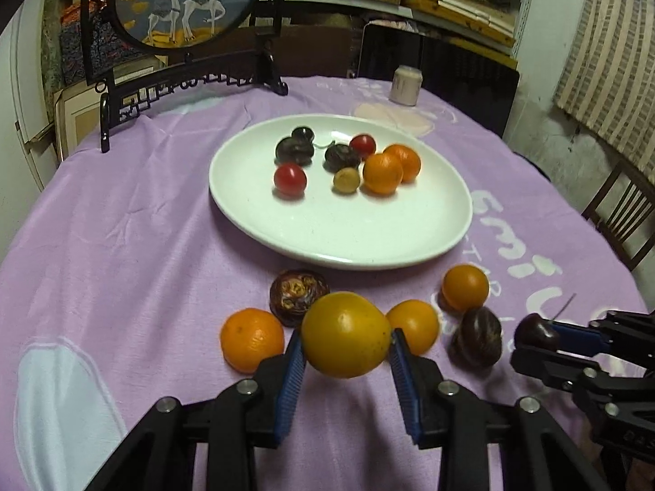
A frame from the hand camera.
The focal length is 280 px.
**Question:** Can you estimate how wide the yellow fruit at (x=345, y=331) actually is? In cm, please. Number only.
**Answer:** 3.5

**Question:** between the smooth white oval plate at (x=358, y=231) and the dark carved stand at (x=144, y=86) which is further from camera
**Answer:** dark carved stand

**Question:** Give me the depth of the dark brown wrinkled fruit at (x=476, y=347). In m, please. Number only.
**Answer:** 0.155

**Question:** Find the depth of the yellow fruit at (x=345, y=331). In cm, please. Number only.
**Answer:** 9.9

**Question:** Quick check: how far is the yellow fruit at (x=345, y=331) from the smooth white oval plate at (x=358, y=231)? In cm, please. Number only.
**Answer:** 14.6

